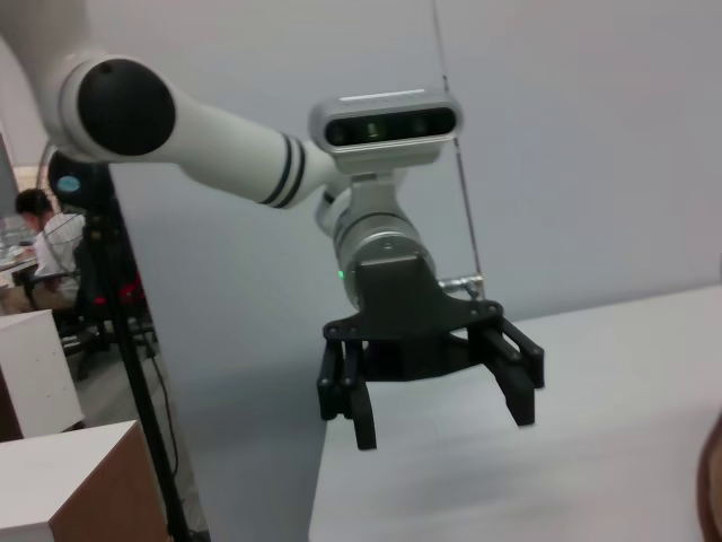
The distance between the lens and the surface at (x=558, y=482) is fifty centimetres.
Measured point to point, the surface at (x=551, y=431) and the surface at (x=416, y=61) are forty-three centimetres apart.
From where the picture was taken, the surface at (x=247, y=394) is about eighty-seven centimetres away.
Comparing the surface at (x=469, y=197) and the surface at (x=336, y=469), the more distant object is the surface at (x=469, y=197).
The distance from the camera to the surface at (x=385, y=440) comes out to sixty-one centimetres.
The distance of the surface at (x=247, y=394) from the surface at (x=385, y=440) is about thirty-one centimetres.
